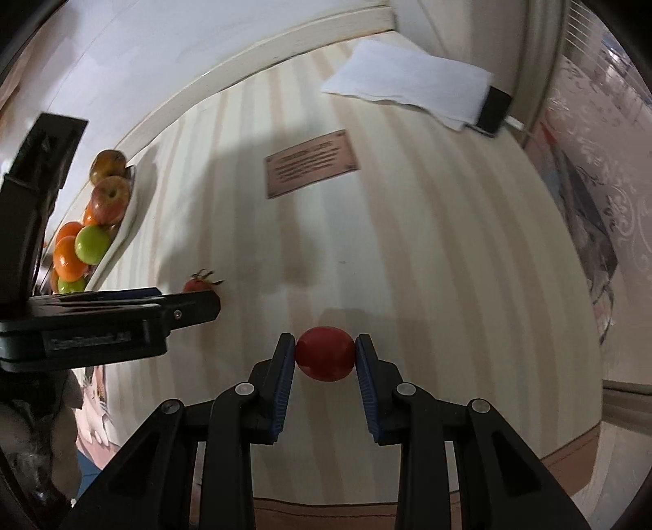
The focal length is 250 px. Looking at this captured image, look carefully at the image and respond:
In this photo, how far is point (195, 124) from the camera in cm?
26.8

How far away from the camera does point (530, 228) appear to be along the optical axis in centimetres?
12.6

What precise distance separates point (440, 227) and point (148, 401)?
29.6cm

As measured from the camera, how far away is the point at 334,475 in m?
0.126

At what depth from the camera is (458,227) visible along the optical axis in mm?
143

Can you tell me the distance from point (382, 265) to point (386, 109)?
0.468ft

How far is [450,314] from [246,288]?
0.447 ft

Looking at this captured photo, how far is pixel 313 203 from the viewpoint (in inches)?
6.94

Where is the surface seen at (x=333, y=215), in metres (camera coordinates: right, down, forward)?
(0.007, -0.042, 0.170)

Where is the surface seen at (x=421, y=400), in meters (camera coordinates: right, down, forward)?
(0.031, 0.040, 0.070)

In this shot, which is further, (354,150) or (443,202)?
(354,150)

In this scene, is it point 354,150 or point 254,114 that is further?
point 254,114

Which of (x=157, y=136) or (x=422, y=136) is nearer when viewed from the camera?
(x=422, y=136)

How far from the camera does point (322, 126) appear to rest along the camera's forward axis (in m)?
0.194

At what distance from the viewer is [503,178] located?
0.456 ft

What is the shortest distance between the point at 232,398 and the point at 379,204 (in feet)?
0.466

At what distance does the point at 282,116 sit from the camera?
0.703 ft
